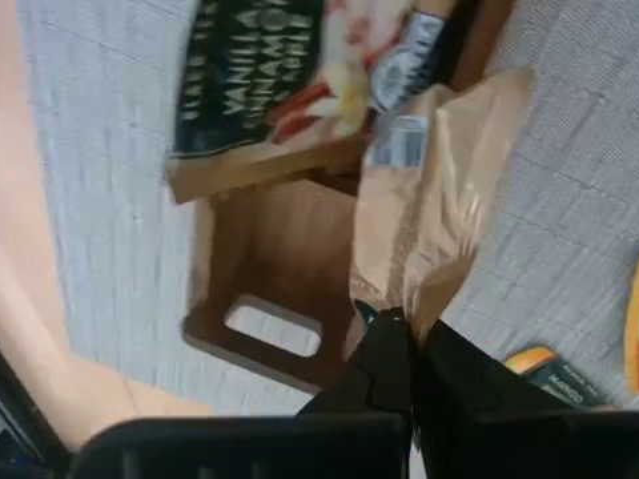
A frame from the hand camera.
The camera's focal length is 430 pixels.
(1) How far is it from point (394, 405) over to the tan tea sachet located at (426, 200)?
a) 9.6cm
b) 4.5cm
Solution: b
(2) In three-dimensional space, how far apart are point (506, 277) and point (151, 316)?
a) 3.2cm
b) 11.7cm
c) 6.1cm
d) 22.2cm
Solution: d
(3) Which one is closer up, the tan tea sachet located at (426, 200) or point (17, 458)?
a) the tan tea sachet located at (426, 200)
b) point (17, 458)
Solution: a
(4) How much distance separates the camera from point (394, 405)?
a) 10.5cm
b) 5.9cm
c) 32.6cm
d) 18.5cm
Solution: b
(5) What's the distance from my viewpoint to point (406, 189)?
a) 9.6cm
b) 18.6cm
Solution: a
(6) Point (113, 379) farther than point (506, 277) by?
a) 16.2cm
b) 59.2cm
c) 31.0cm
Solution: a
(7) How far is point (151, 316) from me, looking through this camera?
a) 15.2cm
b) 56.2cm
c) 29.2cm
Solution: c
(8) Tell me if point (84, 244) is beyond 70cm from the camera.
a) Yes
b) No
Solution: b
